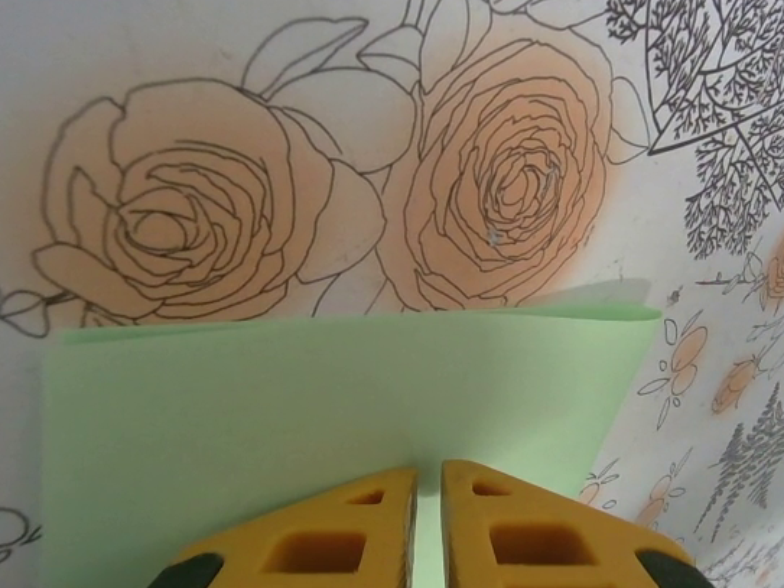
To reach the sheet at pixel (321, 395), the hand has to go left.
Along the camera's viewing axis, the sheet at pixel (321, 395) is 3in out.
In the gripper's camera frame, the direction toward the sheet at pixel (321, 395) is up.
